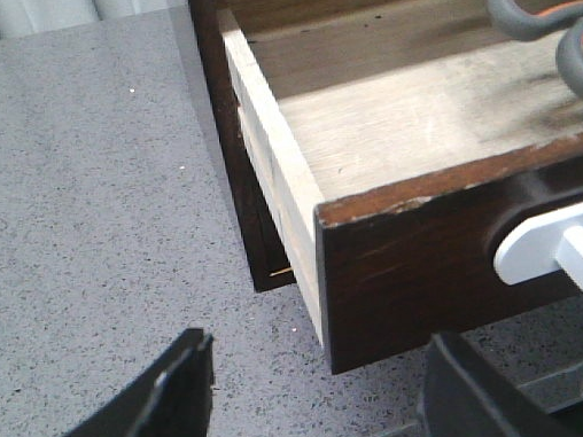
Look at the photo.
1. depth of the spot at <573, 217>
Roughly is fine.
16 cm
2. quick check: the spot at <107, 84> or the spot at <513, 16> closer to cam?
The spot at <513, 16>
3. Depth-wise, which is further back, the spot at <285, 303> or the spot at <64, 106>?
The spot at <64, 106>
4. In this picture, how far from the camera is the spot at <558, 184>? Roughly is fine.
16 cm
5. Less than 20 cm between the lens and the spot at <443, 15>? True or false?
False
